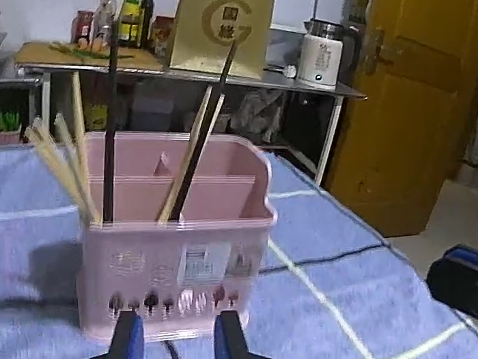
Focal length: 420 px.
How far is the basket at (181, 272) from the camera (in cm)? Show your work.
True span ~ 13.9 cm
Edges: (81, 235), (267, 240)
Span in the image = sqrt((267 - 81)**2 + (240 - 235)**2) = 186 px
Depth = focal length * true span / span in the image = 420 * 13.9 / 186 = 31.4 cm
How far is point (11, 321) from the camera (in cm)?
32.2
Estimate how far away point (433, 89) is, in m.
1.598
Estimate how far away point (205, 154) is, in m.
0.372
